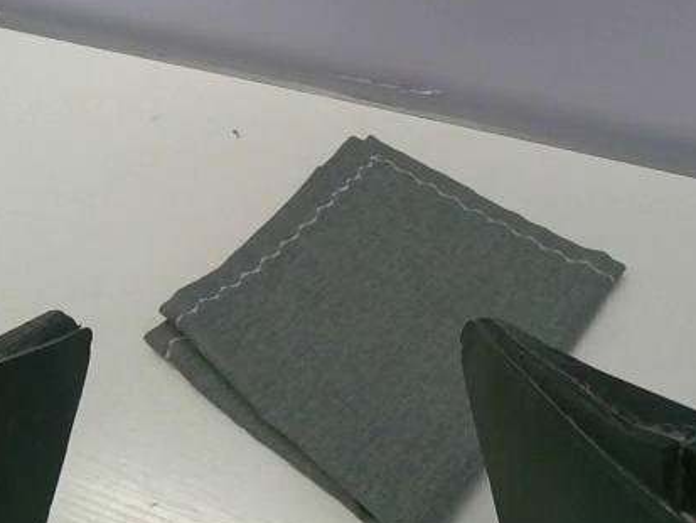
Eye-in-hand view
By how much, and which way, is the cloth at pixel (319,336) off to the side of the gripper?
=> right by 1.0 inches
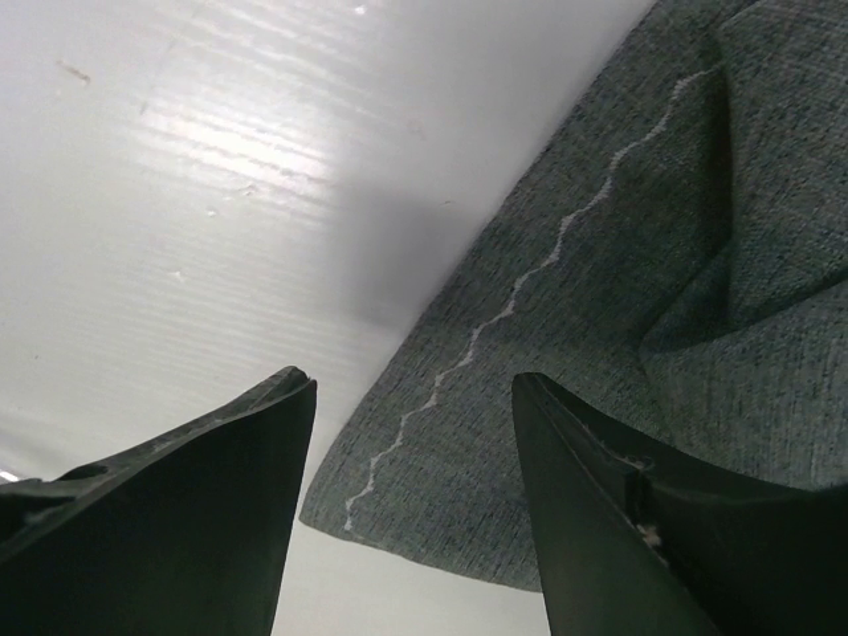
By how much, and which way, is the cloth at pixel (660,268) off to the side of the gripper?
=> right by 2.9 inches
